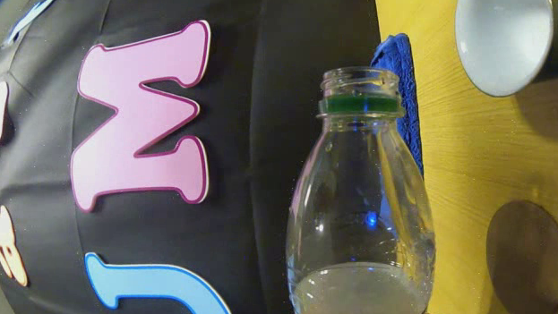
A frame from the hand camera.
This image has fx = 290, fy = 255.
Question: ok so the surface at (x=372, y=162) and the surface at (x=123, y=205), which one is further away from the camera in this shot
Answer: surface at (x=123, y=205)

Question: ok so the surface at (x=407, y=8) and the surface at (x=460, y=195), which one is further away from the camera in this shot
Answer: surface at (x=407, y=8)

Question: Estimate, in the real 3D scene, the distance from the surface at (x=308, y=2) to the surface at (x=123, y=205). Give it in m.
Answer: 0.515

Question: If I'm looking through this camera, how far away is the surface at (x=308, y=2)? Give it in m.
Answer: 0.465

